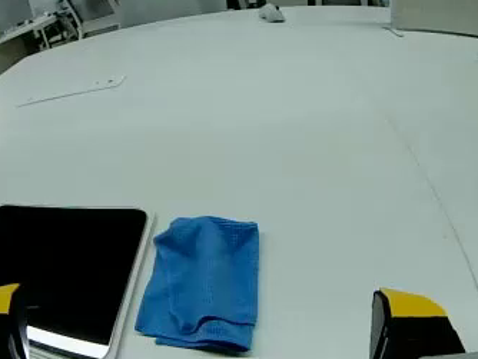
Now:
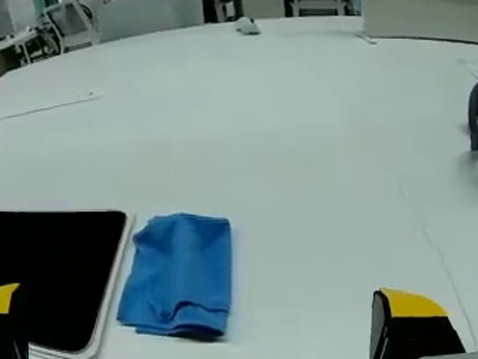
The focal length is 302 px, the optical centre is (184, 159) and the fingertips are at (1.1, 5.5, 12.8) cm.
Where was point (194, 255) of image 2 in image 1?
[220, 262]
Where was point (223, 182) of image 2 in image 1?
[250, 182]
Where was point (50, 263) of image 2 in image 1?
[65, 263]
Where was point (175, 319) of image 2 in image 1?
[198, 333]
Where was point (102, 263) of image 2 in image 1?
[121, 265]
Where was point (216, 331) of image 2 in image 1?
[242, 347]
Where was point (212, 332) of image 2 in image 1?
[237, 348]
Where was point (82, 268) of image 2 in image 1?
[99, 270]
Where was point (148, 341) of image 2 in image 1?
[168, 353]
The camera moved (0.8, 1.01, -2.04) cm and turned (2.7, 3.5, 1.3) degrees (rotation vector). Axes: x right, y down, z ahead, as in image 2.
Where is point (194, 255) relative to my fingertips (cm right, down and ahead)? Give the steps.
Same point in image 1: (220, 262)
Lens distortion: small
Without the rotation = (220, 262) rotated by (-2.7, -3.5, -1.3) degrees = (204, 277)
Parallax in y = 277 - 255 = 22 px
Pixels from centre = 277 - 159 = 118 px
Depth = (focal length · move down - pixels from centre · move ahead) / parallax = (302 · 1.01 - 118 · (-2.04)) / 22 = (305.02 - (-240.72)) / 22 = 545.74 / 22 = 24.8 cm
Right of the camera ≈ 0.8 cm
Down from the camera ≈ 8.2 cm
From the fingertips = (right, down, depth) - fingertips = (0.8, 8.2, 24.8) - (1.1, 5.5, 12.8) = (-0.3, 2.7, 12.0) cm
Between the fingers? no
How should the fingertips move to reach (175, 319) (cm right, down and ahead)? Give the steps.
Same point in image 1: (198, 333)
Lens distortion: too large to triangulate
Estimated depth ≈ 19.3 cm
Right of the camera ≈ -0.7 cm
Down from the camera ≈ 11.4 cm
From the fingertips = (right, down, depth) - fingertips = (-0.7, 11.4, 19.3) - (1.1, 5.5, 12.8) = (-1.8, 5.9, 6.5) cm
Between the fingers? no
